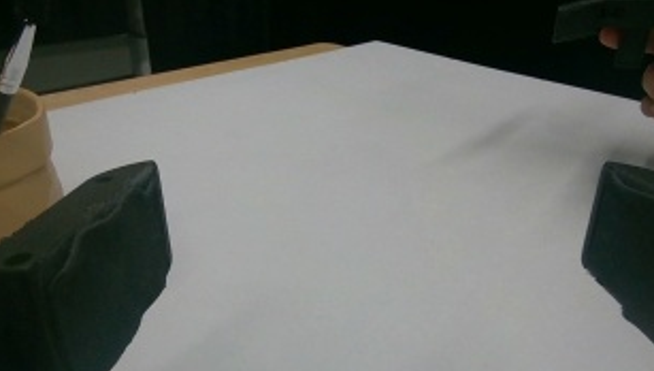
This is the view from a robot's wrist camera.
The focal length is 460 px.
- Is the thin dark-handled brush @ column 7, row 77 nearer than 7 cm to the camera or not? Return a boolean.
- False
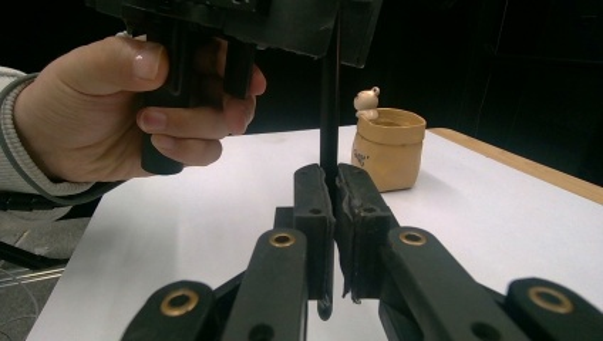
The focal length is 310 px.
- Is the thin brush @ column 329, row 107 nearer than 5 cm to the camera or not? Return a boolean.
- False
